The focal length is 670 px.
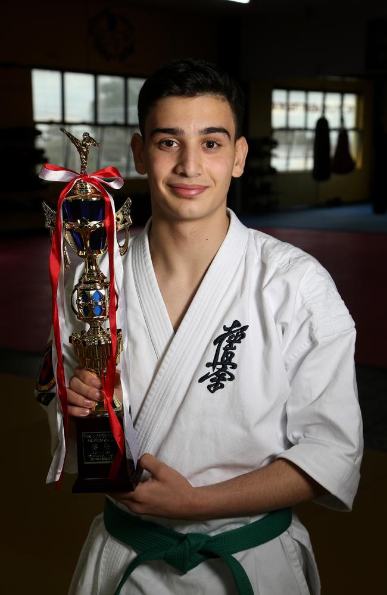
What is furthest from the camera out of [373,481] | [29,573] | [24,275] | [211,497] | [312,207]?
[312,207]

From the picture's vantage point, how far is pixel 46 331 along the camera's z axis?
5.47 metres

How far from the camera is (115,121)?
523 inches

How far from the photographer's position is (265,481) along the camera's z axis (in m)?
1.21

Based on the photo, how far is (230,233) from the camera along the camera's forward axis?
142 cm

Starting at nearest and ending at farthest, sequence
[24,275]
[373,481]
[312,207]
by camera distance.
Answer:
[373,481]
[24,275]
[312,207]

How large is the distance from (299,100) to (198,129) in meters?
16.9

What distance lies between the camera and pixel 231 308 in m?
1.34

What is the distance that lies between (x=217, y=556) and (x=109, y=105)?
504 inches

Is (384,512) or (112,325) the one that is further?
(384,512)

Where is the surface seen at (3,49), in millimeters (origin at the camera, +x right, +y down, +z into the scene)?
(-3172, -4158, 11188)

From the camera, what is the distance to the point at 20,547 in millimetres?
2494

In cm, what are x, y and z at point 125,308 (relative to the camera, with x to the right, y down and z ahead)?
(-14, 2, 137)

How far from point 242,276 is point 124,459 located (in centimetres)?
44

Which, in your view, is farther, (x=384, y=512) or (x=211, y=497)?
(x=384, y=512)

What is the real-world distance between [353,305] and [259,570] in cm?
508

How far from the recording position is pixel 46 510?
2764 millimetres

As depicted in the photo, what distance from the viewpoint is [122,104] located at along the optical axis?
528 inches

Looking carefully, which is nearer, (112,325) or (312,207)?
(112,325)

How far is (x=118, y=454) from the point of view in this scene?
47.7 inches

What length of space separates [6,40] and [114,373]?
37.2 feet

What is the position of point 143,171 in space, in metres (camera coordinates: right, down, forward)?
(-0.11, -0.27, 1.44)

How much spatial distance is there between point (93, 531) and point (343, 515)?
1.56 m
